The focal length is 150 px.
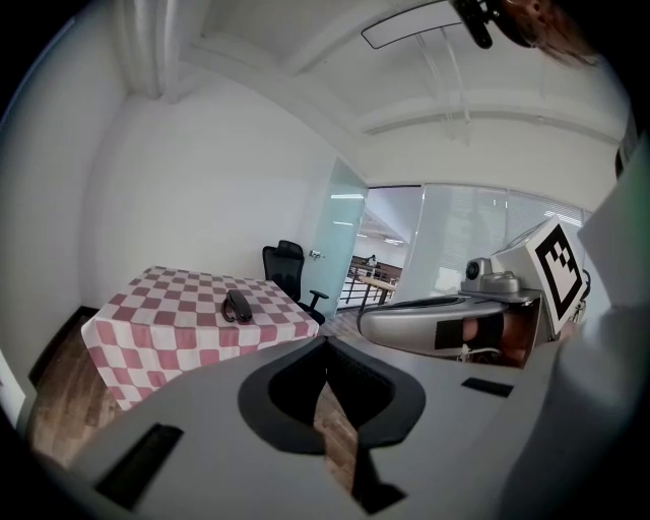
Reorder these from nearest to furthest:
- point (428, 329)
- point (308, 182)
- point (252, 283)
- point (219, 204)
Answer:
point (428, 329) → point (252, 283) → point (219, 204) → point (308, 182)

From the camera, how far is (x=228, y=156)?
1101mm

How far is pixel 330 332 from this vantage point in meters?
2.103

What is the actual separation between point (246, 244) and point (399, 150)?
263.6 cm

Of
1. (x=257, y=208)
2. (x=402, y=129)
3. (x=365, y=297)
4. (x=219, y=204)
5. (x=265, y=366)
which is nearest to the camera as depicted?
(x=265, y=366)

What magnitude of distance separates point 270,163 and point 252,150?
0.731 feet

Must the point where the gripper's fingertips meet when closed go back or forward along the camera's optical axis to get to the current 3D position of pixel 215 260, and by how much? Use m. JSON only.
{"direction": "forward", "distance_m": 1.156}

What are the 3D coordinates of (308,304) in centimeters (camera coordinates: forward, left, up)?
(209.5, 22.7, -60.3)

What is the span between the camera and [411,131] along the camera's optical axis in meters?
1.862

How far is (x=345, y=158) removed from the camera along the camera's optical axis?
211.0cm

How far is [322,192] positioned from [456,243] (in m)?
1.794

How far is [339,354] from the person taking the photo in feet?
0.279

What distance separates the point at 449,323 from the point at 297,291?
1685 millimetres

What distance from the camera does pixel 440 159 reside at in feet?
5.262

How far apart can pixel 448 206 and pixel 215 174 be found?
2.579 metres

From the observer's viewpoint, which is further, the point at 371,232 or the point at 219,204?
the point at 371,232

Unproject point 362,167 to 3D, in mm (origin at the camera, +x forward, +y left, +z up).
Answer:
(2484, -681, 1711)

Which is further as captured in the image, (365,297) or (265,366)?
(365,297)

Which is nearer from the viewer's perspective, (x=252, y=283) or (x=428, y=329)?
(x=428, y=329)

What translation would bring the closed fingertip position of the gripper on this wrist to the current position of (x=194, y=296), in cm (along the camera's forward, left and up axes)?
(41.7, 55.7, -9.4)

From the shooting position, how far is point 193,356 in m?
0.349

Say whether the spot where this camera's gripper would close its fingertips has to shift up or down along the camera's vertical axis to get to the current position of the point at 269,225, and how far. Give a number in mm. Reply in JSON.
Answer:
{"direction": "up", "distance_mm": 432}

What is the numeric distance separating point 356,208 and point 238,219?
5.692ft

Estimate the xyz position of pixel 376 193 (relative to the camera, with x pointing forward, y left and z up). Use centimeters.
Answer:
(249.2, -91.1, 119.5)

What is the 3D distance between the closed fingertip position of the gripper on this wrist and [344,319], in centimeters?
279.8

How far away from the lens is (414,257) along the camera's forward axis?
1.829 m

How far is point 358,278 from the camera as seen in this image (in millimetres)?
3182
